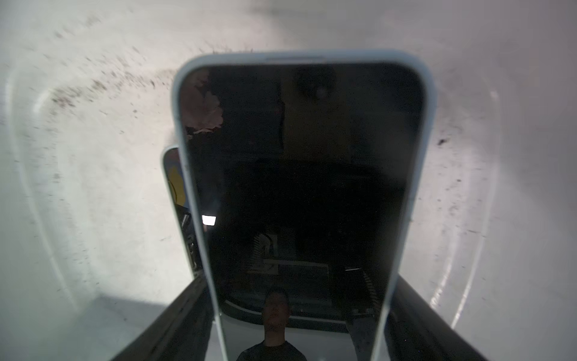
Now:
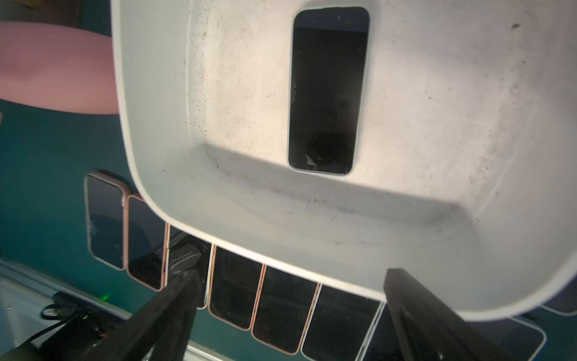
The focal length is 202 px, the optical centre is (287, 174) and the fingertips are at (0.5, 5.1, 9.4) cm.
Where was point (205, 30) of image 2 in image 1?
[56, 172]
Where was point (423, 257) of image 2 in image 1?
out of view
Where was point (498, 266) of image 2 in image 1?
out of view
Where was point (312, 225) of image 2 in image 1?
out of view
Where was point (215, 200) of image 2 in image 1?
out of view
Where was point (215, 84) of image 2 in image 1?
[92, 232]
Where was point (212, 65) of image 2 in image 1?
[80, 210]
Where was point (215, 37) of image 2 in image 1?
[72, 178]
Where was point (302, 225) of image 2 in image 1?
out of view
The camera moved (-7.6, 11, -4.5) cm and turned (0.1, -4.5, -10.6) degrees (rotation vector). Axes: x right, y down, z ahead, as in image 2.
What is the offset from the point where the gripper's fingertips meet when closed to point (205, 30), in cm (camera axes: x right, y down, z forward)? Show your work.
Same point in image 1: (56, 172)
Lens distortion: small
Corrected for the turn = (56, 172) rotated by (-0.1, 4.5, 10.6) degrees = (93, 135)
Disparity in x = 93 - 205 = -112 px
Pixels from centre = 93 - 287 = -194 px
Depth = (focal length * move right - pixels from centre * move ahead) / disparity = (202 * (-7.6) - (-194) * (-4.5)) / (-112) = (-1535.2 - 873) / (-112) = -2408.2 / (-112) = 21.5 cm
Right of the camera ~ -8.7 cm
Down from the camera ~ -14.2 cm
Offset = (right, down, depth) - fingertips = (-8.7, -14.2, 21.5) - (0.5, 5.1, 9.4) = (-9.2, -19.3, 12.1) cm
Is that point where the fingertips would close? no
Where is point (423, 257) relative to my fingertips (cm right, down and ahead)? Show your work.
Same point in image 1: out of view, so can't triangulate
Estimated depth ~ 18.9 cm
Right of the camera ~ 12.7 cm
Down from the camera ~ 7.3 cm
Offset = (right, down, depth) - fingertips = (12.7, 7.3, 18.9) - (0.5, 5.1, 9.4) = (12.2, 2.2, 9.5) cm
Is that point where the fingertips would close? no
